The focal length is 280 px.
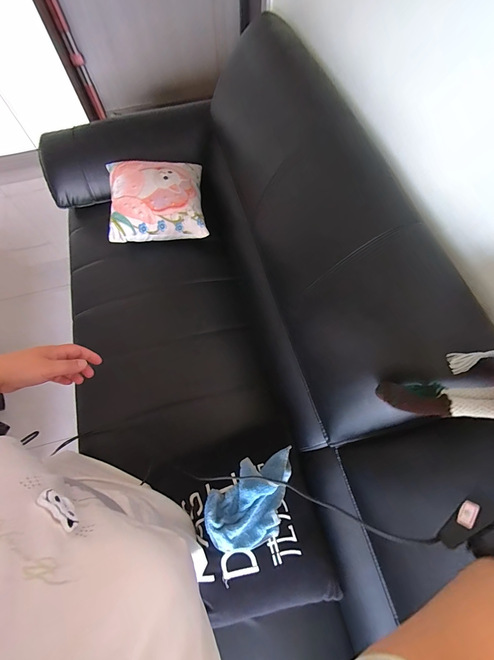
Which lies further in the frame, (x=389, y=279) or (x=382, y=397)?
(x=389, y=279)

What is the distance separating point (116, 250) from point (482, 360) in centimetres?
108.3

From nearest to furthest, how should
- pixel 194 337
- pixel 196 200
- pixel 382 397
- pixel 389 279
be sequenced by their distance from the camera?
pixel 382 397, pixel 389 279, pixel 194 337, pixel 196 200

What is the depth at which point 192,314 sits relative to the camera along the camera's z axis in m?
1.149

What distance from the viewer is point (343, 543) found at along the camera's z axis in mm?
578

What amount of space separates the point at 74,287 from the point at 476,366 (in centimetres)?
116.4

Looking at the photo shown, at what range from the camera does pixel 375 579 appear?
1.759 feet

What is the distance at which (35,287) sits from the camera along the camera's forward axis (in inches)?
58.50

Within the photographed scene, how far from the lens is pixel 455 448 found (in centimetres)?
46.6

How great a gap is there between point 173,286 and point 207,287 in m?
0.126

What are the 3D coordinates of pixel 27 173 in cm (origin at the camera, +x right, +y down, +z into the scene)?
(-145.5, -102.8, 186.6)

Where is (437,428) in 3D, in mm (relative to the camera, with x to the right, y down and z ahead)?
(332, 173, 493)

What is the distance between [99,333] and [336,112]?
101.6cm

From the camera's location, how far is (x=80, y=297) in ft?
3.290

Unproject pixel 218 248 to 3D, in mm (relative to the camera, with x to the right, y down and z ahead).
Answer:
(-106, -297, 1048)

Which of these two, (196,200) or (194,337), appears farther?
(196,200)

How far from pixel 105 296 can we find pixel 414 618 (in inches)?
42.14

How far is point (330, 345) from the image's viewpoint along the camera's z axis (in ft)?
2.124

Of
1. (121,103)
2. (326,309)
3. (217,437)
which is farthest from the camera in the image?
(121,103)

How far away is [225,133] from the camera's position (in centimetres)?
106.8

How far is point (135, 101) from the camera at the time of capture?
1960 mm

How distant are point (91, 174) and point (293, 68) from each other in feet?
2.611

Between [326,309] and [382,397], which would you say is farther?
[326,309]
